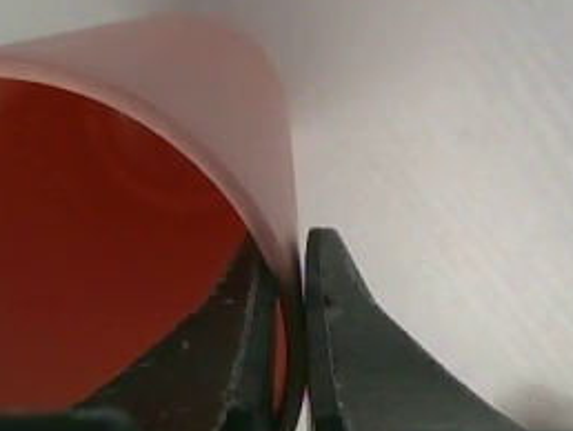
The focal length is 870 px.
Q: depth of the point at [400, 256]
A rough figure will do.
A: 11 inches or so.
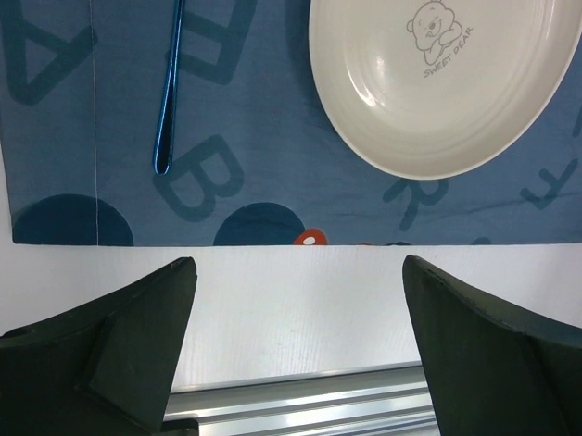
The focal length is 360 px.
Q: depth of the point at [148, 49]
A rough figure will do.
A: 8 inches or so.
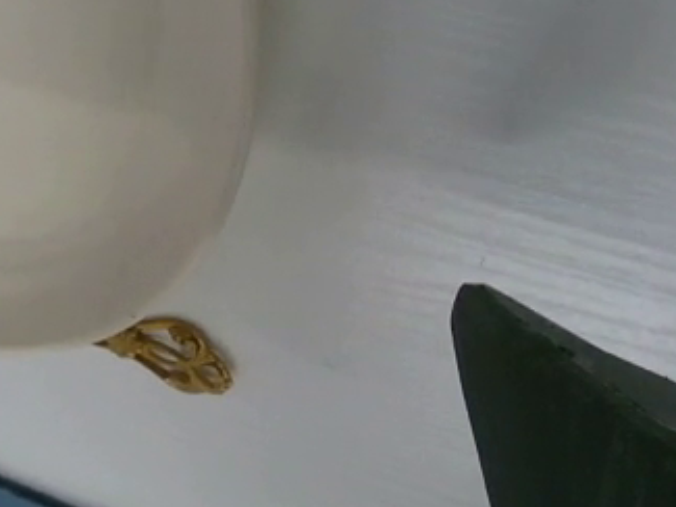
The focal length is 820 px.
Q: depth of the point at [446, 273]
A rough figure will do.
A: 7 inches or so.
